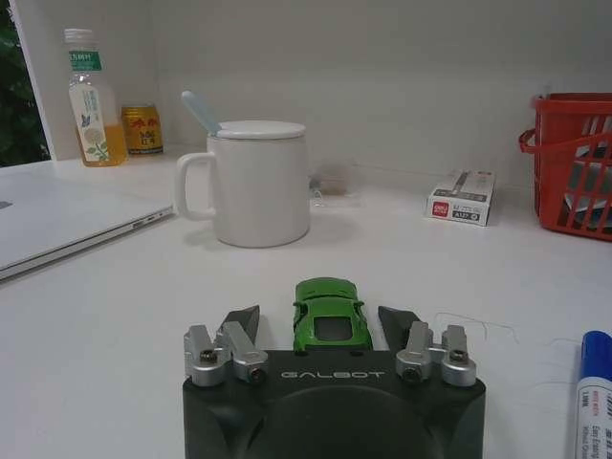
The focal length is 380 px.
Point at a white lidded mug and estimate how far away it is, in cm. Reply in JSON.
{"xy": [255, 181], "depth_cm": 29.7}
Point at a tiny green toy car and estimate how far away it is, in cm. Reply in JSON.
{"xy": [331, 312], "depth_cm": 19.0}
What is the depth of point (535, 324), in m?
0.218
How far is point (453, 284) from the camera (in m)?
0.261
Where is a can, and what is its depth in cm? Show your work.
Location: (142, 129)
Endpoints: (139, 107), (145, 153)
Apparent span = sqrt((145 - 139)**2 + (153 - 107)**2) = 46 px
True span ~ 8.0 cm
Depth = focal length * true span / apparent span = 380 * 8.0 / 46 = 66.1 cm
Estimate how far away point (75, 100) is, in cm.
57.0
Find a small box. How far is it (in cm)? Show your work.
Location: (461, 196)
Endpoints: (432, 190), (491, 200)
Apparent span = sqrt((491 - 432)**2 + (200 - 190)**2) = 60 px
True span ~ 5.8 cm
Depth = focal length * true span / apparent span = 380 * 5.8 / 60 = 36.7 cm
